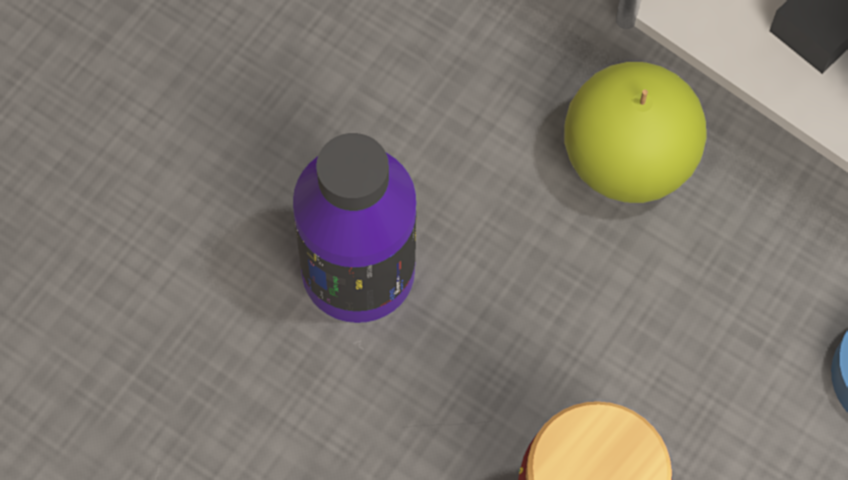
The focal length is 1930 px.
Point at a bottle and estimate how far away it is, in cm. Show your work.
Pixel: (356, 229)
Edges: (296, 228), (415, 228)
Size in pixels = 415 - 296 = 119 px
Real size ~ 5.1 cm
Distance = focal length * real size / size in pixels = 1930 * 5.1 / 119 = 82.7 cm
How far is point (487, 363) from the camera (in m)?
0.887
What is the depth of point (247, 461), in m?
0.868
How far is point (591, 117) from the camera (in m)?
0.878
